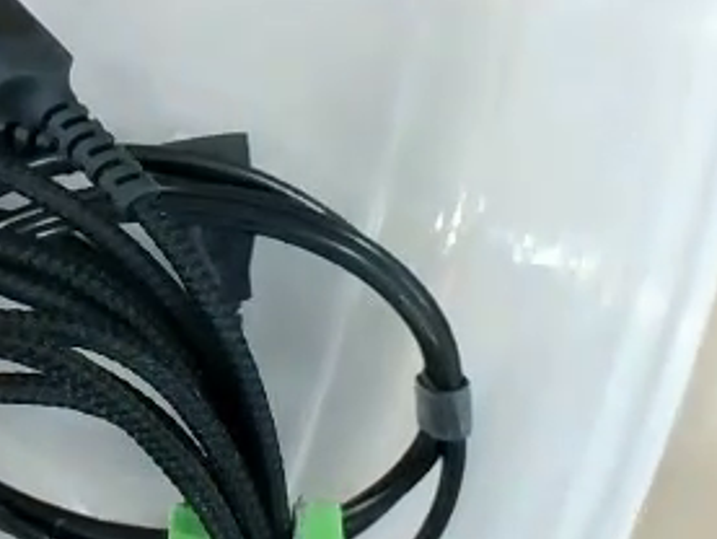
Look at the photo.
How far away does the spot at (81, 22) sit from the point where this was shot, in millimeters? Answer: I'd estimate 251 millimetres.
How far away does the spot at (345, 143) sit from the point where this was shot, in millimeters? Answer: I'd estimate 269 millimetres.
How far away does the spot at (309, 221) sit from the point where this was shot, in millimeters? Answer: I'd estimate 218 millimetres.
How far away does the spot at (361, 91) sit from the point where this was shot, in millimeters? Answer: I'd estimate 267 millimetres.
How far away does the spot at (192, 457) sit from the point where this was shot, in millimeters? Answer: I'd estimate 126 millimetres.
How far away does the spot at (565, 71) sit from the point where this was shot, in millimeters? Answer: I'd estimate 245 millimetres.
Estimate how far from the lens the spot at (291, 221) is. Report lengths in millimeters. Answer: 218 millimetres or so.
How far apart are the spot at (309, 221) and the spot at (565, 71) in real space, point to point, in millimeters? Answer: The distance is about 84 millimetres.
